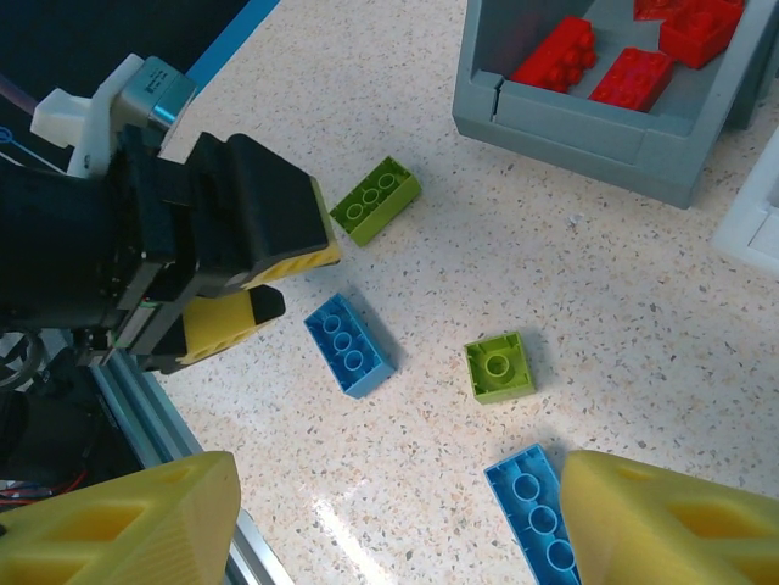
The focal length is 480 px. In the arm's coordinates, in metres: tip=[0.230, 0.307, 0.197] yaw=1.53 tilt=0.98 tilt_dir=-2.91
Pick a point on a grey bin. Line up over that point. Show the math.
Grey bin: at (572, 116)
Where the gripper would land: (529, 511)
Gap right in the image ≈ 0.057 m
Gap up in the image ≈ 0.196 m
Image right, in the arm's axes = (cos(yaw), sin(yaw)) = (cos(1.53), sin(1.53)) = (0.041, 0.999)
Image up, in the arm's axes = (-sin(yaw), cos(yaw)) = (-0.999, 0.041)
Move = gap right * image right + gap up * image up = 0.057 * (0.041, 0.999) + 0.196 * (-0.999, 0.041) = (-0.193, 0.065) m
Target = tip + move = (0.230, 0.307) + (-0.193, 0.065) = (0.037, 0.372) m
Length of the move = sqrt((-0.193)^2 + 0.065^2) = 0.204 m
Lined up before moving (within 0.02 m)? 0.204 >= 0.02, so no
